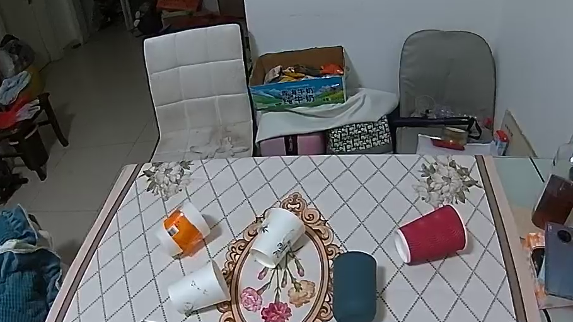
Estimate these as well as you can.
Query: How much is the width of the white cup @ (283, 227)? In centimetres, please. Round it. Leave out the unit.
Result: 6
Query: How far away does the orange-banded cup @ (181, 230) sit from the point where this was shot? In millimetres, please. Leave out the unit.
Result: 655
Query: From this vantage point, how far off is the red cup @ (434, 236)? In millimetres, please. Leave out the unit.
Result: 629
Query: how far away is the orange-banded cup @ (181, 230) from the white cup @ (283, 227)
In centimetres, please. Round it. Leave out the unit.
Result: 18
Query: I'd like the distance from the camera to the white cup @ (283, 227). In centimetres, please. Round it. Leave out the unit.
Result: 66
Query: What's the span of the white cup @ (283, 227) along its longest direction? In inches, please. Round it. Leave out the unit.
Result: 4
